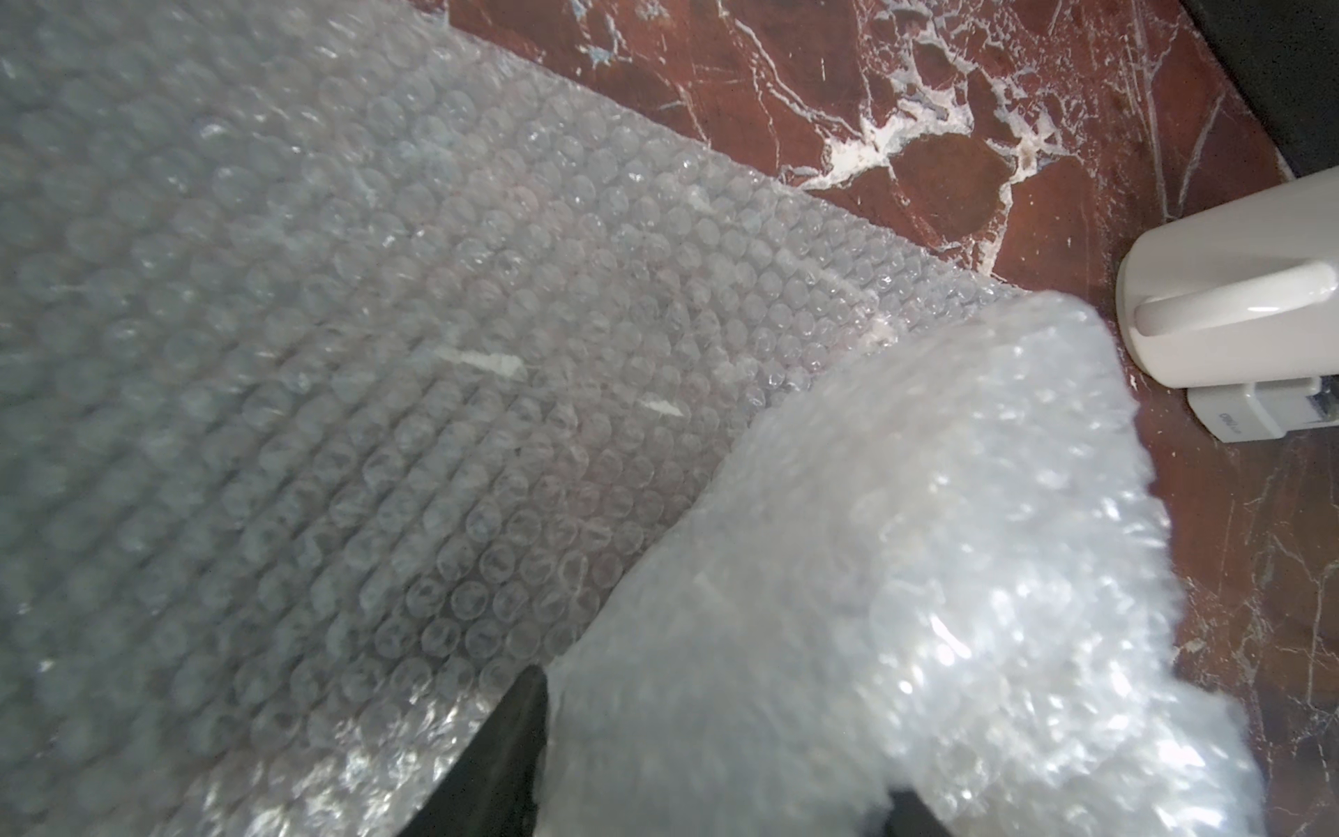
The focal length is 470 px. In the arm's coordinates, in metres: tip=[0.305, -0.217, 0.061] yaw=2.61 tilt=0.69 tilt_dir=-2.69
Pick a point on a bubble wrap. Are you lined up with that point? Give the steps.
Bubble wrap: pixel (406, 321)
Where the gripper would land if lowered vertically: (602, 614)
Offset right in the picture ≈ -0.053 m
Offset up in the picture ≈ 0.077 m
Picture right, in the arm's axes = (cos(yaw), sin(yaw)) = (cos(2.61), sin(2.61)) = (-0.862, 0.507)
Picture up, in the arm's axes = (-sin(yaw), cos(yaw)) = (-0.507, -0.862)
Move = offset right · picture right + offset up · picture up = -0.053 · (-0.862, 0.507) + 0.077 · (-0.507, -0.862) = (0.007, -0.093) m
Goal = tip + move = (0.305, -0.217) + (0.007, -0.093) = (0.312, -0.310) m
Distance to move = √(0.007² + (-0.093)²) = 0.093 m
Lined up (within 0.02 m)? 0.093 ≥ 0.02, so no
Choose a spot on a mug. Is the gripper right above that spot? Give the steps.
Mug: pixel (1206, 341)
Where the gripper would land if lowered vertically: (602, 614)
Offset right in the picture ≈ 0.282 m
Offset up in the picture ≈ 0.093 m
Picture right, in the arm's axes = (cos(yaw), sin(yaw)) = (cos(2.61), sin(2.61)) = (-0.862, 0.507)
Picture up, in the arm's axes = (-sin(yaw), cos(yaw)) = (-0.507, -0.862)
Move = offset right · picture right + offset up · picture up = 0.282 · (-0.862, 0.507) + 0.093 · (-0.507, -0.862) = (-0.290, 0.063) m
Goal = tip + move = (0.305, -0.217) + (-0.290, 0.063) = (0.015, -0.154) m
Distance to move = √((-0.290)² + 0.063²) = 0.297 m
Lined up (within 0.02 m)? 0.297 ≥ 0.02, so no
